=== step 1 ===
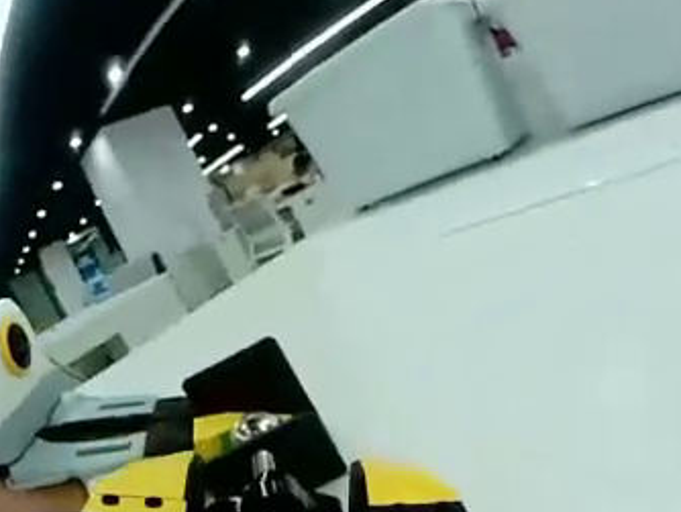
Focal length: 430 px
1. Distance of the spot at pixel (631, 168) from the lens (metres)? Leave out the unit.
0.321
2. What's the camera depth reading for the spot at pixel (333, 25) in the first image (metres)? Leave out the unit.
4.136
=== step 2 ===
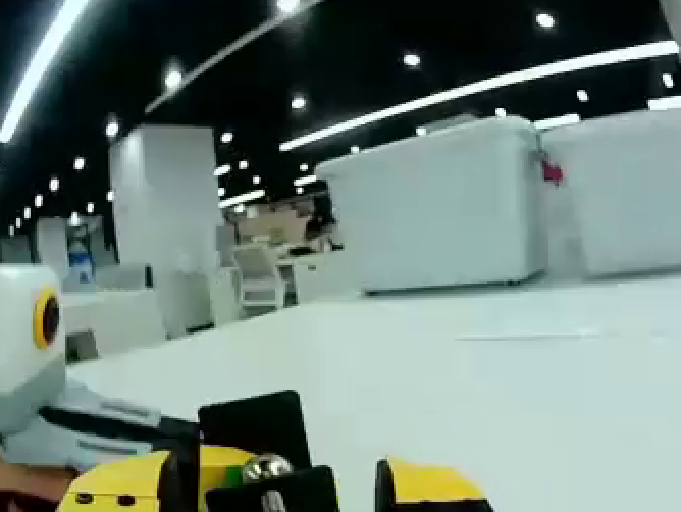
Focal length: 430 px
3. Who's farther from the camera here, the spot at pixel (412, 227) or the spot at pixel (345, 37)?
spot at pixel (345, 37)
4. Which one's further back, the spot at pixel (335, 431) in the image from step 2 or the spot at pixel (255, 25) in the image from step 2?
spot at pixel (255, 25) in the image from step 2
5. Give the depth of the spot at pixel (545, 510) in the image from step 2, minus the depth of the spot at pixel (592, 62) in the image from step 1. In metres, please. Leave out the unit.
-0.364
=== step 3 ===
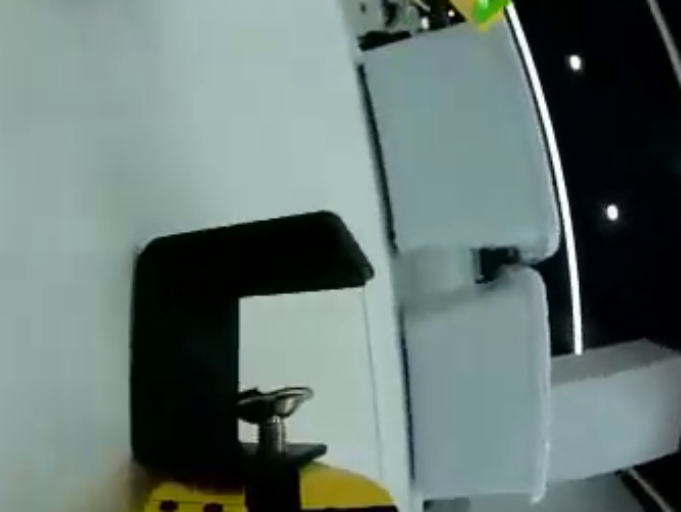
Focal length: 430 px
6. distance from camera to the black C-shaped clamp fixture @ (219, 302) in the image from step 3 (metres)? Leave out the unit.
0.116
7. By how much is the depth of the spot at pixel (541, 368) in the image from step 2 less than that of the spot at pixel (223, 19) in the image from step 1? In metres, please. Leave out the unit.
3.390
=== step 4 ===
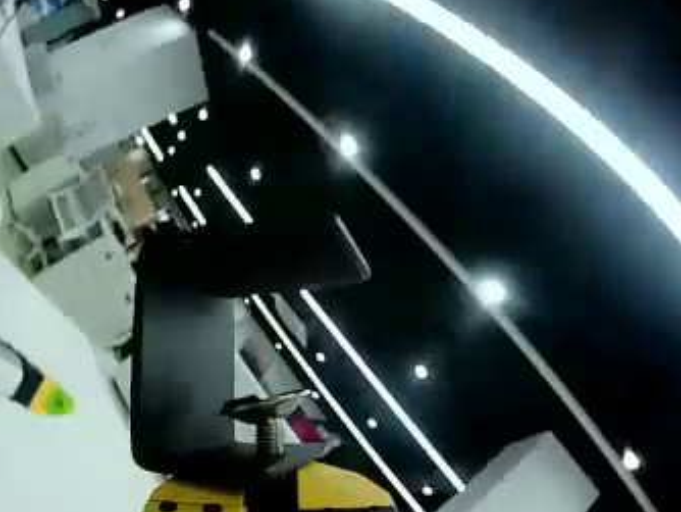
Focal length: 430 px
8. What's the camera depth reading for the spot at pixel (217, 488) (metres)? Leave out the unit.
0.083
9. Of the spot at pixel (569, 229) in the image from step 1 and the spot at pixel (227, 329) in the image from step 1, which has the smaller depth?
spot at pixel (569, 229) in the image from step 1
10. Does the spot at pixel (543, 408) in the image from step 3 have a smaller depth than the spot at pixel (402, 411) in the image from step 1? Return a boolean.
false
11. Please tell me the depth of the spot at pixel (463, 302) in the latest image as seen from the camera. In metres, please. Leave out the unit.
3.513
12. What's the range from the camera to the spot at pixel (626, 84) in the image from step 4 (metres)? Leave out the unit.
1.578
